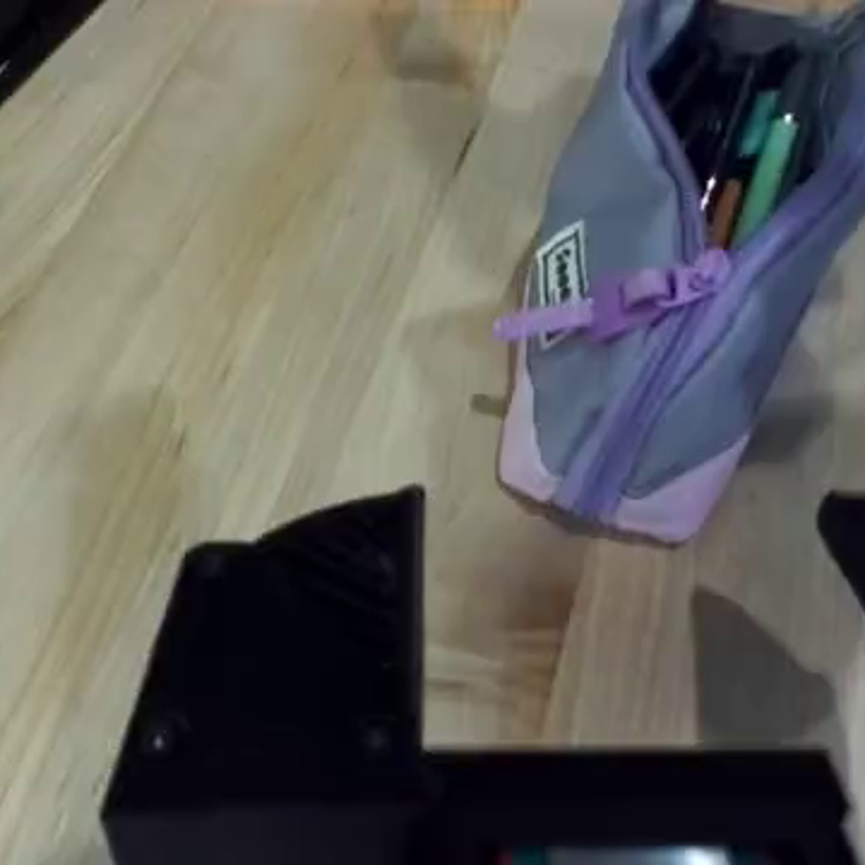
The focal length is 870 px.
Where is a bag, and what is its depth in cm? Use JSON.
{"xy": [652, 327], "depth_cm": 24.2}
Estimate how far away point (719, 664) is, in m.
0.279
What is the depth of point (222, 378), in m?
0.320
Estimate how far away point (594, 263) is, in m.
0.263
